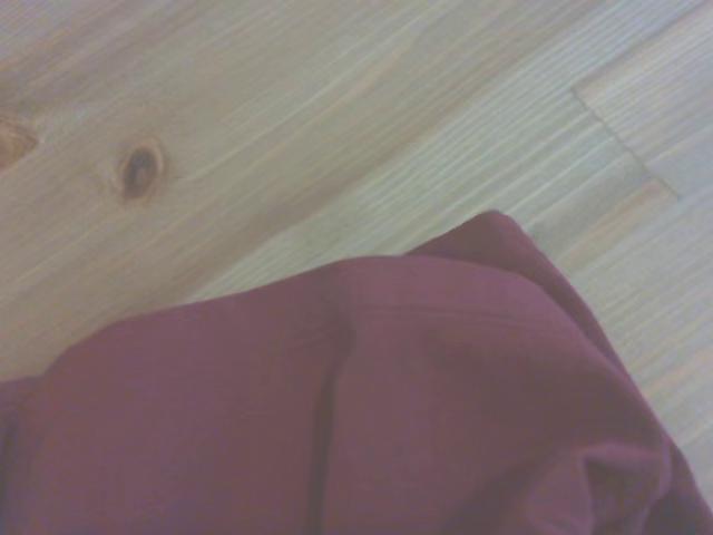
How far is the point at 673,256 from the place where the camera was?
182mm

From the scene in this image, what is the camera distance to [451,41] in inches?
8.56

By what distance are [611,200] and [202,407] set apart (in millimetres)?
125

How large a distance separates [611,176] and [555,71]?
1.50 inches

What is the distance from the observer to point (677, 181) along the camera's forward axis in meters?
0.189

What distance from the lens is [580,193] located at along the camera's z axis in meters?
0.193

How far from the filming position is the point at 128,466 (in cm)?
19.1

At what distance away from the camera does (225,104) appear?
0.226 meters

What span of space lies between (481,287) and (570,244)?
3.1 cm

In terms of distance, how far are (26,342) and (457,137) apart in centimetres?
14.5

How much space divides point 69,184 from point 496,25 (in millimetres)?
147

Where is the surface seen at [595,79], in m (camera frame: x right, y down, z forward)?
(0.071, -0.057, 0.204)

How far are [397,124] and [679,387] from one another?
10.8 centimetres

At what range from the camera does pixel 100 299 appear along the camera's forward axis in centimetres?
21.0

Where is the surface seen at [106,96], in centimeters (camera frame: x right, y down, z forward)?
(-8.5, -6.0, 23.6)

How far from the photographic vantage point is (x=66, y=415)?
0.619ft

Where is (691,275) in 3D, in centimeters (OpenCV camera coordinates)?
(8.8, 0.1, 18.0)

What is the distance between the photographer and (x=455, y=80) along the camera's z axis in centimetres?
21.3
